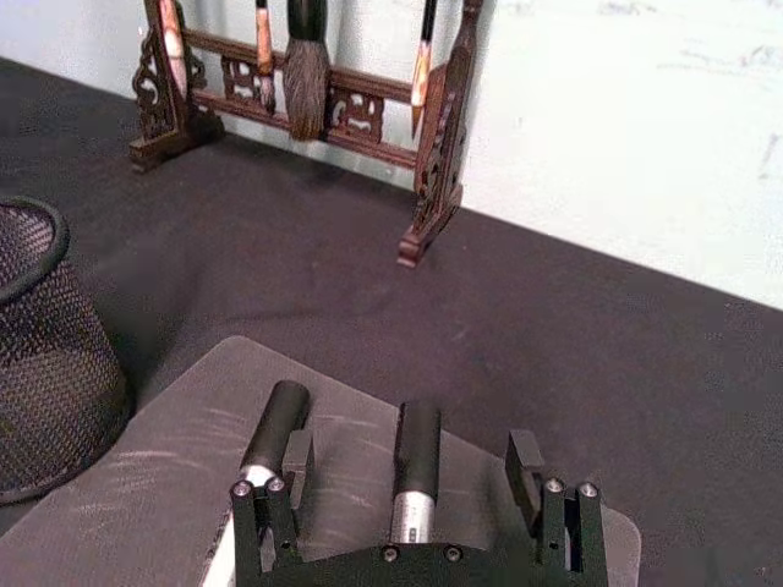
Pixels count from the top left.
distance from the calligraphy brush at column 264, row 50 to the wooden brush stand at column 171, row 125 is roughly 13.8 cm
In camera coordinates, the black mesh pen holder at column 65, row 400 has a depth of 18.9 cm.
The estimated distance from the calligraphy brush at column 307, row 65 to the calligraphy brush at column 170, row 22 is 12.9 cm.
